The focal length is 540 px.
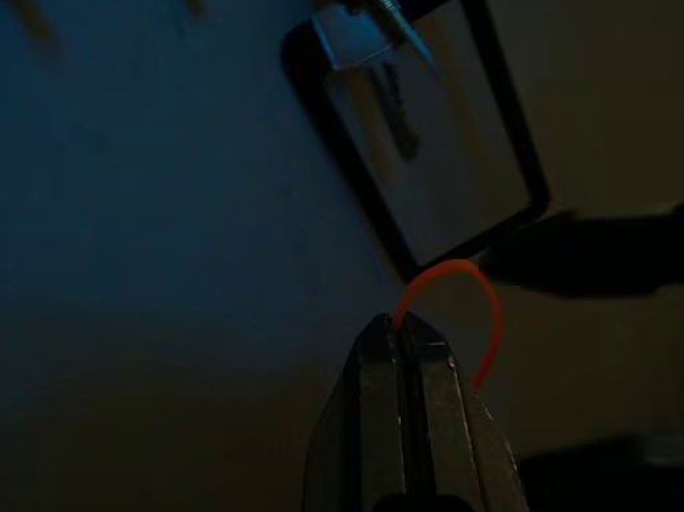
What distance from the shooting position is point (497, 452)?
73 mm

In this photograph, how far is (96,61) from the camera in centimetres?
13.0

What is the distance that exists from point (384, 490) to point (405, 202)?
12.8 centimetres

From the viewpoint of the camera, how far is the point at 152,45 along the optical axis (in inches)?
5.35

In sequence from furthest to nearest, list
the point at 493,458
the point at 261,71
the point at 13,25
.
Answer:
the point at 261,71, the point at 13,25, the point at 493,458

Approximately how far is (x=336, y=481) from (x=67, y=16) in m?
0.118

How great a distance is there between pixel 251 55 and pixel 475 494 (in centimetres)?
12.6

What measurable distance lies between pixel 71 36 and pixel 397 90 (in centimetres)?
9.1

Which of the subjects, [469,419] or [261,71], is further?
[261,71]

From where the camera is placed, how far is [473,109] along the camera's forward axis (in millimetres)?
188

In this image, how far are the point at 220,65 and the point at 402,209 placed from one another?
7.5cm

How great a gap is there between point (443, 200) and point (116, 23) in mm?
116

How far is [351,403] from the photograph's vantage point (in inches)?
3.19

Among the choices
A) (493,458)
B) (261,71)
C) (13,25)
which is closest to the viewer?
(493,458)

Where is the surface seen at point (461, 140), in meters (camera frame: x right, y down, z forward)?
(0.043, -0.041, 0.190)

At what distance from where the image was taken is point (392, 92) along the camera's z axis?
0.169 metres

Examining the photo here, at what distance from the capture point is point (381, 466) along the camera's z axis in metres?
0.070

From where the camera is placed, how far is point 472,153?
0.194 metres

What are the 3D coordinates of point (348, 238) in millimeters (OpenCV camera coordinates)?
(2, -6, 180)

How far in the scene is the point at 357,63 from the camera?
159mm

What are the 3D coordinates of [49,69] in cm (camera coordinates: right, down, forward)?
(-6.7, -4.3, 12.5)

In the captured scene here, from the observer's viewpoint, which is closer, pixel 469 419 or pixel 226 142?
pixel 469 419

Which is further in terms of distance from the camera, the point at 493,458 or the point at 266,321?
the point at 266,321
